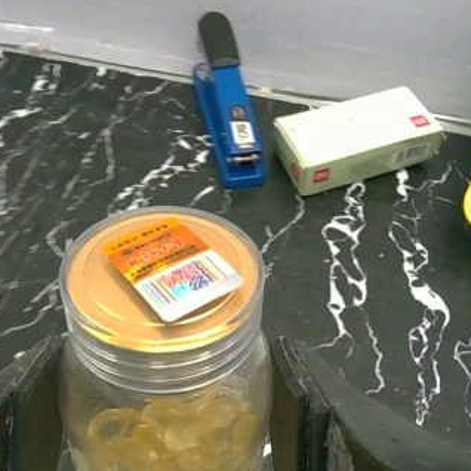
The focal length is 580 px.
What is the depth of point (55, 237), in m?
0.413
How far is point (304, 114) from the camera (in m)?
0.438
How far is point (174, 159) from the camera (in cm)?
46.0
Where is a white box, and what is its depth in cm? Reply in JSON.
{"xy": [339, 144], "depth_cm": 42.0}
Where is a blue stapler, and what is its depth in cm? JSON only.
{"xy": [224, 101], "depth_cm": 43.5}
